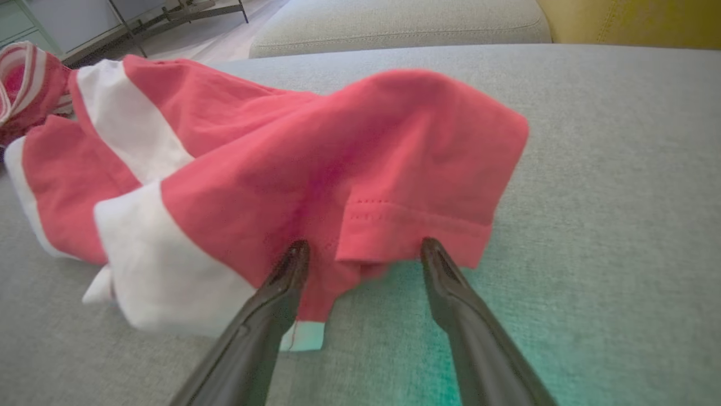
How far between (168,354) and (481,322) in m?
0.130

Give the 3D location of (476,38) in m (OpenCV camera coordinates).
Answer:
(0.182, -0.294, 0.427)

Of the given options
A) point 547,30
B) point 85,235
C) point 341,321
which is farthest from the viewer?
point 547,30

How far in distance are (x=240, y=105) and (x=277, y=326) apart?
0.417ft

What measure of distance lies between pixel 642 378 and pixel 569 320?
2.7 centimetres

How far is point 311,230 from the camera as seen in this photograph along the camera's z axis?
0.336 feet

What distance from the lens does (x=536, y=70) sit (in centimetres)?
21.6

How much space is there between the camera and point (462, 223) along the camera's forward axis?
0.105 metres

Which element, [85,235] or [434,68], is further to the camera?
[434,68]

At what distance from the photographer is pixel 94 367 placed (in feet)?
0.402

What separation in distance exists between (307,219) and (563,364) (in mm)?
104

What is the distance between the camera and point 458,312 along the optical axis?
0.075 metres

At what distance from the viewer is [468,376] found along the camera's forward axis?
0.066 m

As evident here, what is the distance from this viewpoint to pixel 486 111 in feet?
0.299

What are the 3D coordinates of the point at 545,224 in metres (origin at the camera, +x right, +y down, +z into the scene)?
(0.085, 0.000, 0.126)

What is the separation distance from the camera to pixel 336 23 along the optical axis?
0.478 meters

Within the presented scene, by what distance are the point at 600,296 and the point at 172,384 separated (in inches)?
6.96

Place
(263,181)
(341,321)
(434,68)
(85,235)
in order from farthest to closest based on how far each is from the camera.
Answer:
(434,68) > (85,235) > (341,321) > (263,181)

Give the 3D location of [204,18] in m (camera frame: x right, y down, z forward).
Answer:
(-1.274, -1.687, 2.190)

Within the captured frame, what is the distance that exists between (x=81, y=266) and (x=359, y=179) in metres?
0.181

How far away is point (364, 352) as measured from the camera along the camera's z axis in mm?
107

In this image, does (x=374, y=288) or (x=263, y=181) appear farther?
(x=374, y=288)

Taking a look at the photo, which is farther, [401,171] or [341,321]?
[341,321]
